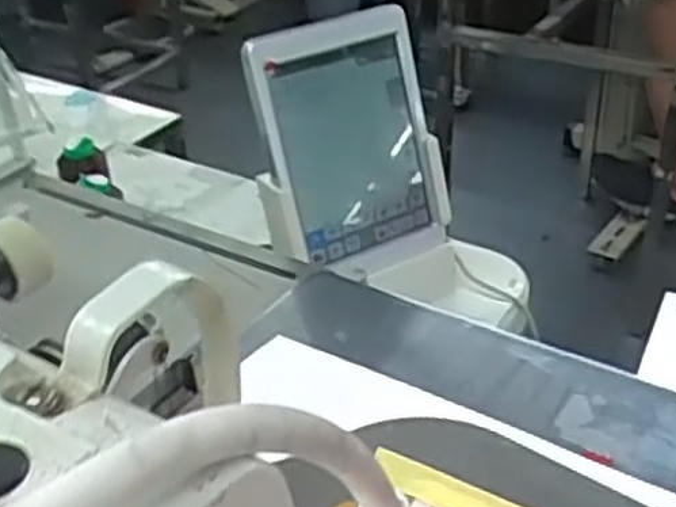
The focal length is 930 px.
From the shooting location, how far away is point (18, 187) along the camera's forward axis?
79.1cm

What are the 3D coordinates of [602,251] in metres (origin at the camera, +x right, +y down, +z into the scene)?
(0.657, -0.005, 2.295)

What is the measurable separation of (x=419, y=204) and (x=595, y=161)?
1.95 meters

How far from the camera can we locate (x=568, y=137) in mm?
2616

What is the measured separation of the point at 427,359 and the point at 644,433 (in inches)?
5.14

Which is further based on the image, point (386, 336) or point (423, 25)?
point (423, 25)

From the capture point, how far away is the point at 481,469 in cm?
48.9

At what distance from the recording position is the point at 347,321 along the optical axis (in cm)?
60.4

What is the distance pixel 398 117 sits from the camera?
2.552 ft

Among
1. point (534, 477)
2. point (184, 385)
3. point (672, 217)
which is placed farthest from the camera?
point (672, 217)

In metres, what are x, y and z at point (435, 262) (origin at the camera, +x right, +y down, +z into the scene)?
(0.086, 0.008, 0.814)

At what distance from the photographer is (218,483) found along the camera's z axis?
0.471 feet

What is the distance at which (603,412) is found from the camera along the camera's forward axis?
527 millimetres

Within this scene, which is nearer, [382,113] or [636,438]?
[636,438]

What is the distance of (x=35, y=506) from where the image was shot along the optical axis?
0.12m

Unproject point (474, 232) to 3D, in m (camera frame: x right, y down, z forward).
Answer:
(0.356, -0.055, 2.411)

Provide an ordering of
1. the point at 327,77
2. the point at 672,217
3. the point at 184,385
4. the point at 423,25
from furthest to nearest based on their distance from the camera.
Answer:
the point at 423,25 → the point at 672,217 → the point at 327,77 → the point at 184,385

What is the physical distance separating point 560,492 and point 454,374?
0.10 metres

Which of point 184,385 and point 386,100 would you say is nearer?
point 184,385

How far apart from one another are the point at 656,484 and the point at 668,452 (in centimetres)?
2.9

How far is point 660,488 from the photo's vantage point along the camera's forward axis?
47.1cm

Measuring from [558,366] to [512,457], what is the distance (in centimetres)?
8.5

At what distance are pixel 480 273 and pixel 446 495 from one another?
0.38 m
